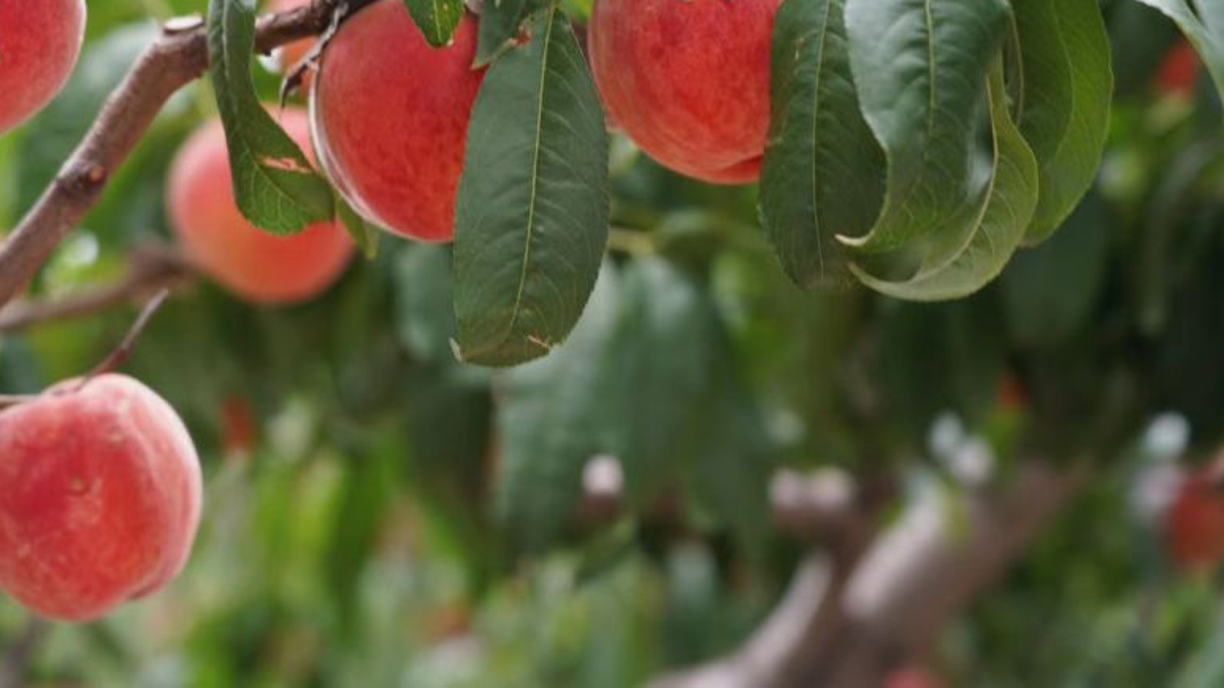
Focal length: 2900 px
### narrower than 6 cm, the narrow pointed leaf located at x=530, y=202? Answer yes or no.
Yes.

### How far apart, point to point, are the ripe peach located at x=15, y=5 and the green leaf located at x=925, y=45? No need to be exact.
Approximately 25 cm.

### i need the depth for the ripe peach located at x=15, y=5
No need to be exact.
Approximately 79 cm.

